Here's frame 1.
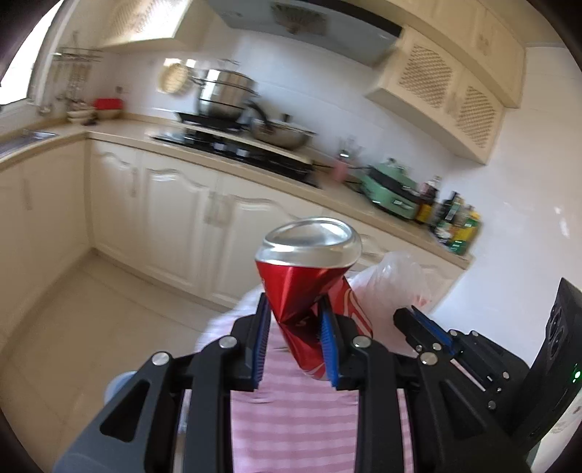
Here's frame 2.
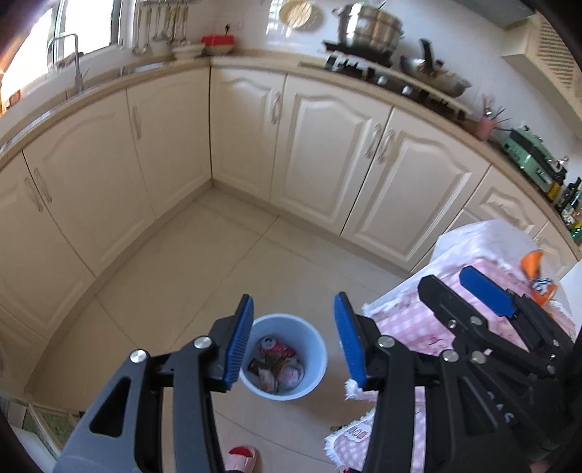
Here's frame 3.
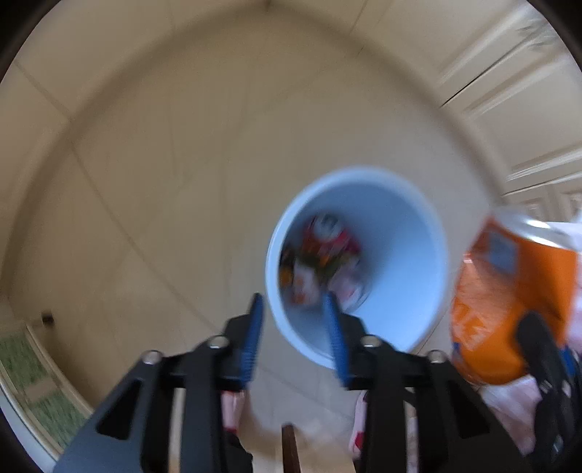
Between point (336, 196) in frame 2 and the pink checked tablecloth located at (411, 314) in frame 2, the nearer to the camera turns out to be the pink checked tablecloth located at (411, 314) in frame 2.
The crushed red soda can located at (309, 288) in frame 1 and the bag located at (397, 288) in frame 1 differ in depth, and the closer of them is the crushed red soda can.
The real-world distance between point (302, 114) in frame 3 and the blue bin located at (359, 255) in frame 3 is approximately 40.3 centimetres.
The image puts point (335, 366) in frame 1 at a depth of 7.0 centimetres.
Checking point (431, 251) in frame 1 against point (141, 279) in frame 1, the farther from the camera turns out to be point (141, 279) in frame 1.
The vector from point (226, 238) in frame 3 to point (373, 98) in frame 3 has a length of 63.1 centimetres.
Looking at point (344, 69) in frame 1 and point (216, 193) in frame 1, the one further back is point (344, 69) in frame 1.
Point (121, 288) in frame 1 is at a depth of 97.6 centimetres.
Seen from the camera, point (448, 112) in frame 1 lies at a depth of 78.5 centimetres.
